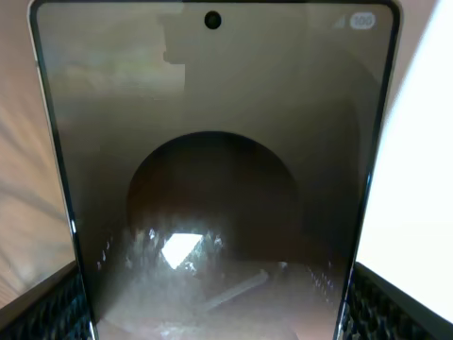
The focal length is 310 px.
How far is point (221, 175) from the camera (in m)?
0.07
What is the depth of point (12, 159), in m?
0.24
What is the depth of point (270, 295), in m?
0.09
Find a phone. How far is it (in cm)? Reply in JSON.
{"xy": [215, 97], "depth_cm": 6.8}
